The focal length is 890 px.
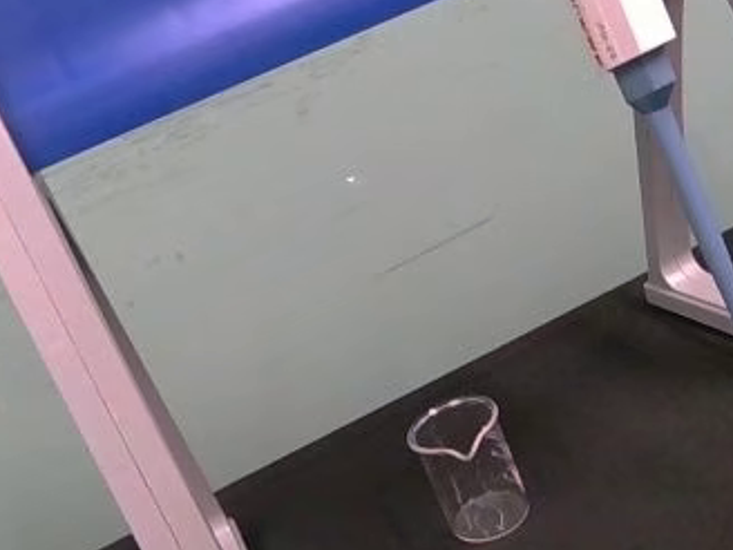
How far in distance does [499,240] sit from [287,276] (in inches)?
7.10

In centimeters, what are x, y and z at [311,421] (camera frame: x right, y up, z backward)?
(-4.7, -12.5, -75.1)

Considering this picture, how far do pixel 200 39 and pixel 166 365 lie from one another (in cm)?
47.1

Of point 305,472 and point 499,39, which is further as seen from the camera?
point 499,39

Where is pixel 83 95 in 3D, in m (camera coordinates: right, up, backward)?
(-0.084, 0.053, -0.267)

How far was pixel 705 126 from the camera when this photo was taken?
77.7 cm

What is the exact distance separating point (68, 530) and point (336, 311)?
0.937 feet

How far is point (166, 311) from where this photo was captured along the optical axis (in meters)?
0.690

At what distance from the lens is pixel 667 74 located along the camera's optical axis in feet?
0.898

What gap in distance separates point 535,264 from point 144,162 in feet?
1.097

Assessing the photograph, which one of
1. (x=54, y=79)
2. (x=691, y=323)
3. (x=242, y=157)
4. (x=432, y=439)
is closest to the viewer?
(x=54, y=79)

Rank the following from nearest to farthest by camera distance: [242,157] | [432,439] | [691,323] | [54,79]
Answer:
[54,79] < [432,439] < [691,323] < [242,157]

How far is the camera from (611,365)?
1.362 feet

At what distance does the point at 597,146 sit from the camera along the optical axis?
0.745 metres

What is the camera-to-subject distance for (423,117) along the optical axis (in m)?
0.695

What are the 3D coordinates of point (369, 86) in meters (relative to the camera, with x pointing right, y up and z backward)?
(0.002, 0.140, -0.675)

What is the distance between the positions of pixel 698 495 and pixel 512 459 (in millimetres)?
75

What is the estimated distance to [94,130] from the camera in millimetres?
271

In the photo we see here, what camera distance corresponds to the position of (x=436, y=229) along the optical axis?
2.383ft

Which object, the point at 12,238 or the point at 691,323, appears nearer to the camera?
the point at 12,238

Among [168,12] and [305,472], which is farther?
[305,472]

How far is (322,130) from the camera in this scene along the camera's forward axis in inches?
26.56

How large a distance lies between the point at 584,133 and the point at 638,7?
1.612 ft
